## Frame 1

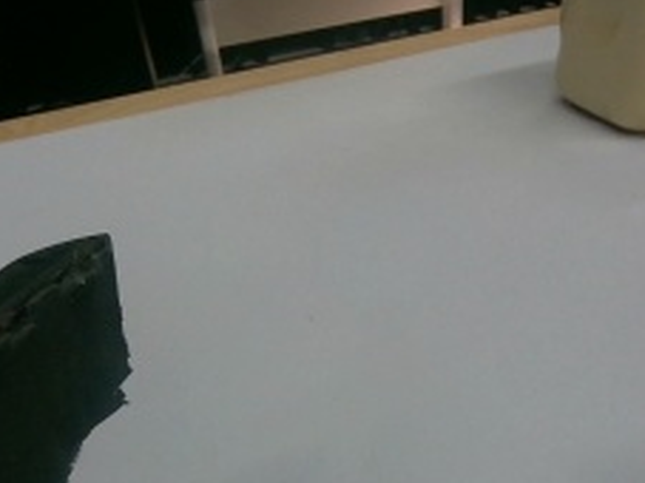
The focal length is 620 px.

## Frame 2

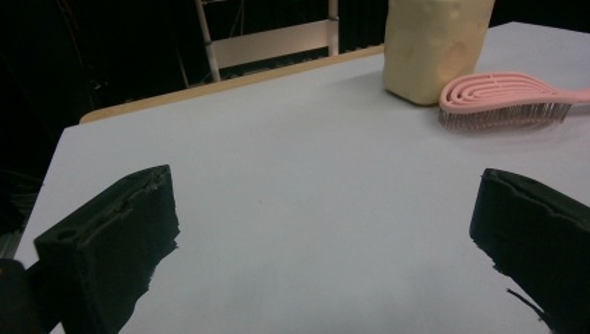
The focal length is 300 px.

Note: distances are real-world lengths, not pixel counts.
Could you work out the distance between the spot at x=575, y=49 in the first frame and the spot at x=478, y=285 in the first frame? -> About 183 mm apart.
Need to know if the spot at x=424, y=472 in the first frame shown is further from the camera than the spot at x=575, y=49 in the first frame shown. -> no
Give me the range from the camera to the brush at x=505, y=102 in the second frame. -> Close to 270 mm.
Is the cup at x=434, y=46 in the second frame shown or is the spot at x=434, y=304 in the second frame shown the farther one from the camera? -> Farther: the cup at x=434, y=46 in the second frame shown
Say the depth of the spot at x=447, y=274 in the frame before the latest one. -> About 257 mm from the camera.
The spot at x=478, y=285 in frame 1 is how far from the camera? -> Maybe 248 mm.
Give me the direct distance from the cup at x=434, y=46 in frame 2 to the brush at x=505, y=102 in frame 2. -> approx 84 mm
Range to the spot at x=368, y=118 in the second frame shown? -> 330 mm, roughly.
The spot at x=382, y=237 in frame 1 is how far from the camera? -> It's roughly 283 mm from the lens.
